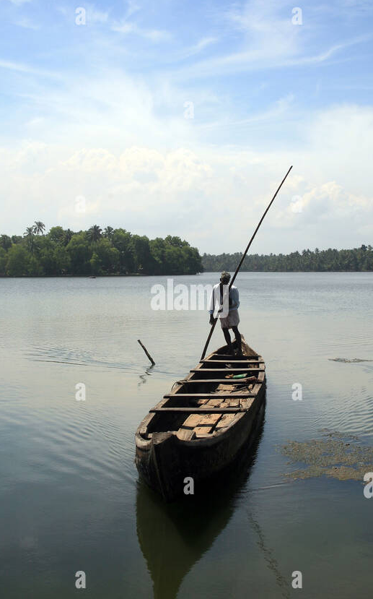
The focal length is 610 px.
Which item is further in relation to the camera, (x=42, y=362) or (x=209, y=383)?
(x=42, y=362)

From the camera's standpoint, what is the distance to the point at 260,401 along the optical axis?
12346mm

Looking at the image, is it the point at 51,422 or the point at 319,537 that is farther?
the point at 51,422

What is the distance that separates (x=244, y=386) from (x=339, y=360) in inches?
354

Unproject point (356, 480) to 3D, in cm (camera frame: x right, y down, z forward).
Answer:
(261, 278, 919)

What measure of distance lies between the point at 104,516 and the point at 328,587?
3153 mm

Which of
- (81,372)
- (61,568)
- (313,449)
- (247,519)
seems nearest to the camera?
(61,568)

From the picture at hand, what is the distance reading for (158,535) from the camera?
293 inches

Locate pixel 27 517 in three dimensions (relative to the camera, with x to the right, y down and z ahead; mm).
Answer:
(-2089, 2884, 7885)

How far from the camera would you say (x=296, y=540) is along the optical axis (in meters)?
7.22

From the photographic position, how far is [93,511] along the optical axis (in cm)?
811

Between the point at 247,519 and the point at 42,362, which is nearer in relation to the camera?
the point at 247,519

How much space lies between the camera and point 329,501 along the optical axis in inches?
329

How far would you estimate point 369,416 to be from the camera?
13.2 meters

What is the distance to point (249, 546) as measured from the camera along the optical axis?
7.14m

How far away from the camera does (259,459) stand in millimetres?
10469

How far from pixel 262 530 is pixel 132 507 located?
1864 millimetres

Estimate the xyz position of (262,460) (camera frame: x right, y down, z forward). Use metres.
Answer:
(1.33, 2.81, 10.42)

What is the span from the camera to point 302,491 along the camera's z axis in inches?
346

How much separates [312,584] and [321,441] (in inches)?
211

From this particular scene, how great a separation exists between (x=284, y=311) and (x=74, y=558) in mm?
37350

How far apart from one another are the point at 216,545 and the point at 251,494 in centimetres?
168

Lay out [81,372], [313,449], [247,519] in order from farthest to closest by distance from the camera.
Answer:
[81,372], [313,449], [247,519]
